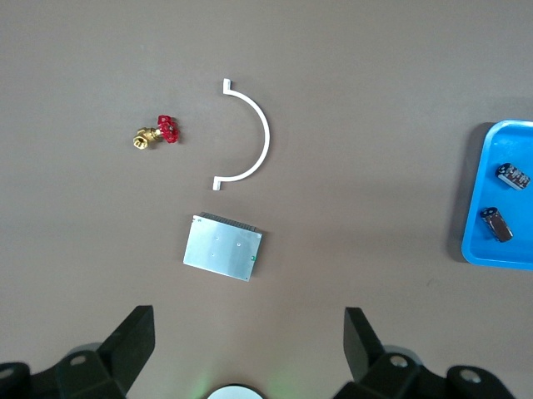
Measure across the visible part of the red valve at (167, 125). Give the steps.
Actual span ≈ 5.0 cm
Edge pixels: (161, 114), (175, 141)
Apparent span = √((175 - 161)² + (141 - 114)²) = 30 px
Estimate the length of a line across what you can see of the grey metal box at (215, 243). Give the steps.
Actual span ≈ 12.9 cm
Edge pixels: (189, 236), (257, 255)
Apparent span = √((257 - 189)² + (255 - 236)²) = 71 px
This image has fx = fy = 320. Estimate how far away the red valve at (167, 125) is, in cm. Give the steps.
Depth = focal length × actual span / apparent span = 320 × 5.0 / 30 = 53.3 cm
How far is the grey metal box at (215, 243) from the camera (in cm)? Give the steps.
Depth = focal length × actual span / apparent span = 320 × 12.9 / 71 = 58.1 cm
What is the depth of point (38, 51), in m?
0.58
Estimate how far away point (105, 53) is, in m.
0.58
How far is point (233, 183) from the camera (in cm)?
61.2
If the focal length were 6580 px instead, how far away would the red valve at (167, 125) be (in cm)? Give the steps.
Depth = focal length × actual span / apparent span = 6580 × 5.0 / 30 = 1096.7 cm
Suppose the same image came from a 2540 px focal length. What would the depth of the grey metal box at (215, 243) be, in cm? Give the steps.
Depth = focal length × actual span / apparent span = 2540 × 12.9 / 71 = 461.5 cm
